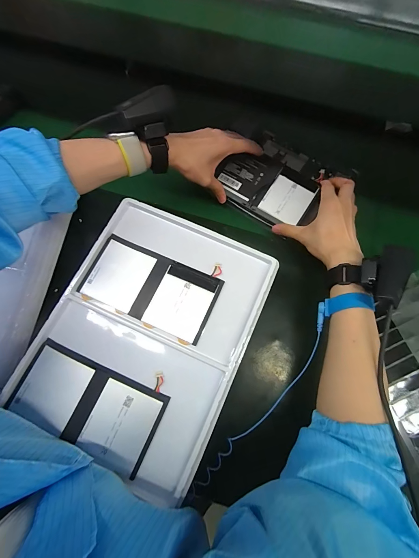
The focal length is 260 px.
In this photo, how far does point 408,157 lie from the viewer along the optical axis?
0.49 metres

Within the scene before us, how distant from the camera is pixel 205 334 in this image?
0.33 m

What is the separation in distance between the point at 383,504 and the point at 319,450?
5.6 cm

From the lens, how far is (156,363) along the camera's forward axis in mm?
323

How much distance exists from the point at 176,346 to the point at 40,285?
239 mm

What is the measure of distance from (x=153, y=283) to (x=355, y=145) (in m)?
0.47

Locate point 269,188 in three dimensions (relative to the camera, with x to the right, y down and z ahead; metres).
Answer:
(0.106, -0.158, 0.443)

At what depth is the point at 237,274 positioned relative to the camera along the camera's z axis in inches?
13.57

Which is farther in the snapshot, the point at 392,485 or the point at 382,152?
the point at 382,152

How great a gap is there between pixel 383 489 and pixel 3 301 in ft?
1.62

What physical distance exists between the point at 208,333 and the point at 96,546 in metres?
0.21

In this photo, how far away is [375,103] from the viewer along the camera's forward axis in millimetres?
741

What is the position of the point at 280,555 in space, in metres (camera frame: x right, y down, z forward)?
(0.050, 0.193, 0.171)

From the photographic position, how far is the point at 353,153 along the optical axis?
479mm

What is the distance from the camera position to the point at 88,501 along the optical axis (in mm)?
206

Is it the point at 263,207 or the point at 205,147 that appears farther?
the point at 263,207

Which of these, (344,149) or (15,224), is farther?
(344,149)

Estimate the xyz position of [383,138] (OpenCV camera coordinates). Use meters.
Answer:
(0.345, -0.277, 0.494)

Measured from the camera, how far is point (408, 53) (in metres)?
0.60

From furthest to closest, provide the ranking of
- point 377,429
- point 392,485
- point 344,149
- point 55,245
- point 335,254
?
point 344,149 > point 55,245 > point 335,254 > point 377,429 > point 392,485

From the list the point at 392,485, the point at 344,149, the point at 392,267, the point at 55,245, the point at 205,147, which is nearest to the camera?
the point at 392,485

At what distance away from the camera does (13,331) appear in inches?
14.97

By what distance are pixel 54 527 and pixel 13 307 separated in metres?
0.30
